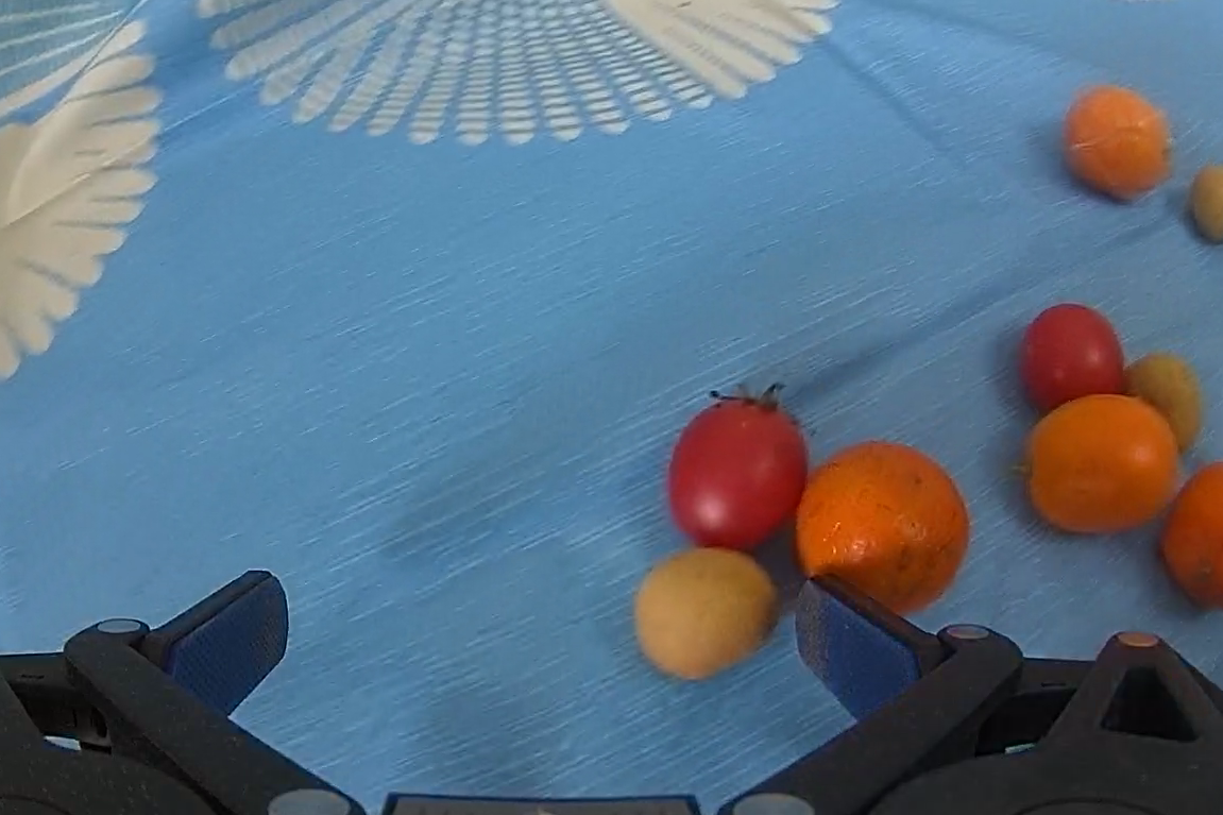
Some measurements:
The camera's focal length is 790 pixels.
Of the blue sheet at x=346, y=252 and the red tomato at x=742, y=463, the one with the larger depth is the blue sheet.
The camera depth at the orange at x=884, y=521 is 14.4cm.
The estimated width of the red tomato at x=742, y=463 is 3.0cm.
